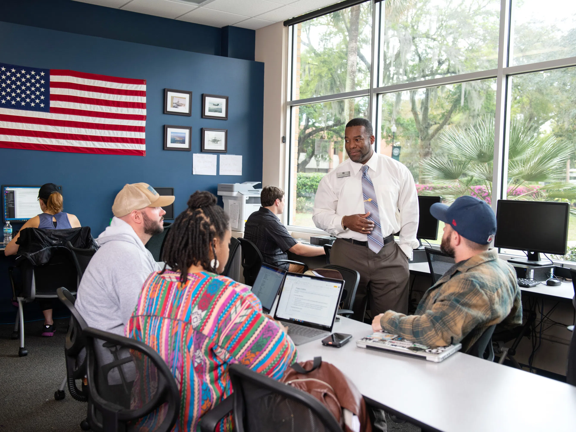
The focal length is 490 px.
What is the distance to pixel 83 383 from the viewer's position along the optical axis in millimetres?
2101

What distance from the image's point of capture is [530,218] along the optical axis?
3.40 meters

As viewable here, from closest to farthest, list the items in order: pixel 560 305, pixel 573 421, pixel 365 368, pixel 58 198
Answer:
pixel 573 421, pixel 365 368, pixel 560 305, pixel 58 198

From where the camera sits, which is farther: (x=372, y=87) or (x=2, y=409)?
(x=372, y=87)

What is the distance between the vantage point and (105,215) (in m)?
5.18

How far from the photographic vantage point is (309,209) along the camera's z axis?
5.83m

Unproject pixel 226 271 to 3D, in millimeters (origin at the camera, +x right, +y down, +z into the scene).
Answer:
(-609, 554, 4810)

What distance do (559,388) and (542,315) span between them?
2.15 m

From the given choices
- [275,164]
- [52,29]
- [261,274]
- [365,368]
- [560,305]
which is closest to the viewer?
[365,368]

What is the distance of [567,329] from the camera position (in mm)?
3255

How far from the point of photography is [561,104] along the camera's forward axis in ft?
11.8

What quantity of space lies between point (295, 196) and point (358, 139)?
115 inches

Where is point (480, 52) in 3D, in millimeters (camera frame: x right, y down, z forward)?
(1596, -1359, 4047)

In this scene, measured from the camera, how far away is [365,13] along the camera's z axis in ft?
16.5

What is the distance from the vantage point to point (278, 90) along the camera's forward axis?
5.98m

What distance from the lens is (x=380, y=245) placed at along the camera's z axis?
2.97m

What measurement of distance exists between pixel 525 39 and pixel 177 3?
11.3 ft

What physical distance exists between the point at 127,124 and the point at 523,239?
4022 mm

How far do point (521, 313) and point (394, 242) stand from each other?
1211 mm

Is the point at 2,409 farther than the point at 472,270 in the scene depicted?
Yes

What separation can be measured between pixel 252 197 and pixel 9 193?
97.1 inches

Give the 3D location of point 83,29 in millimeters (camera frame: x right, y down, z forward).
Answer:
(-2225, -2027, 5247)
